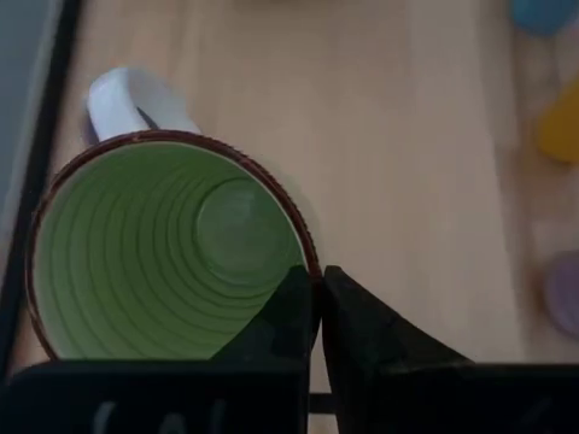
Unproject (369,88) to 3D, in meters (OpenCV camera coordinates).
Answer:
(0.057, -0.092, 0.280)

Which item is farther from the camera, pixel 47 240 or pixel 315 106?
pixel 315 106

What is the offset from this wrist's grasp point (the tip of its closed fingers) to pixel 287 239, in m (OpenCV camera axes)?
(-0.010, -0.012, 0.041)

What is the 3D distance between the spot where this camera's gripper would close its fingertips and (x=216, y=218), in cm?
6.1

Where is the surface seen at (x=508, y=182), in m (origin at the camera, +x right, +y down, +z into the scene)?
(0.229, -0.036, 0.410)

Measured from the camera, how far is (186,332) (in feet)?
0.46

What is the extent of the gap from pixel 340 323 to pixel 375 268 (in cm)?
17.2

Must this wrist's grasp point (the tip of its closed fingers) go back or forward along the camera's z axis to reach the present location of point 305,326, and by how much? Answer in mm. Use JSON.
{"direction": "back", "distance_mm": 38}

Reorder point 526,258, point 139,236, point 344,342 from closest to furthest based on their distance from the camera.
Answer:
point 344,342, point 139,236, point 526,258

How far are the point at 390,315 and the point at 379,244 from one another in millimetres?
179

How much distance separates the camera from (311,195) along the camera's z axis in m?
0.26

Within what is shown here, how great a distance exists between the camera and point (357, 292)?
8.8 centimetres

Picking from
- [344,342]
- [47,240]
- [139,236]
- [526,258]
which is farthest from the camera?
[526,258]

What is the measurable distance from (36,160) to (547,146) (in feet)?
1.79

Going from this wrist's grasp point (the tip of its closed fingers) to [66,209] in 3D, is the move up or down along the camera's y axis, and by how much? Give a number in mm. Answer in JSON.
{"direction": "up", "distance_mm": 23}

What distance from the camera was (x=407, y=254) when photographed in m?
0.25

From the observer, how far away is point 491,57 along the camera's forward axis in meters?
0.45

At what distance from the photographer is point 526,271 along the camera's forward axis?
15.22 inches

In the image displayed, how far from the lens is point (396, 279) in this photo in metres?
0.24

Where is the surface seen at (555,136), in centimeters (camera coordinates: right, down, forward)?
(26.8, -8.1, 39.3)

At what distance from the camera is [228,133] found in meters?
0.27

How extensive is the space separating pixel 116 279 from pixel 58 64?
1.418 ft

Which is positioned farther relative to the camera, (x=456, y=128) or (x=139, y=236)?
(x=456, y=128)

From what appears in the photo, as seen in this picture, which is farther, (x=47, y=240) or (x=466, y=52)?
(x=466, y=52)

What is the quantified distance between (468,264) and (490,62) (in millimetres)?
310

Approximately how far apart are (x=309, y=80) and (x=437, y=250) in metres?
0.15

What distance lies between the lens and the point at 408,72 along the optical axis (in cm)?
28.2
